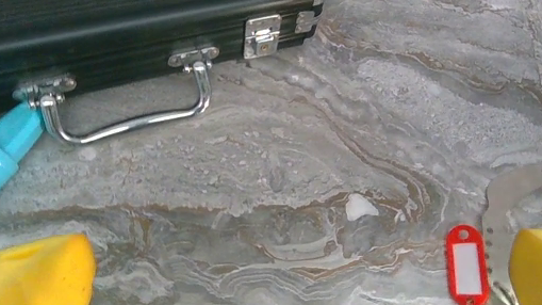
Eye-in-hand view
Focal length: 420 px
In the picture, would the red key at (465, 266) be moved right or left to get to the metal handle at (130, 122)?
left
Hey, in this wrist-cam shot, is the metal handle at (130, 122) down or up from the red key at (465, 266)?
up
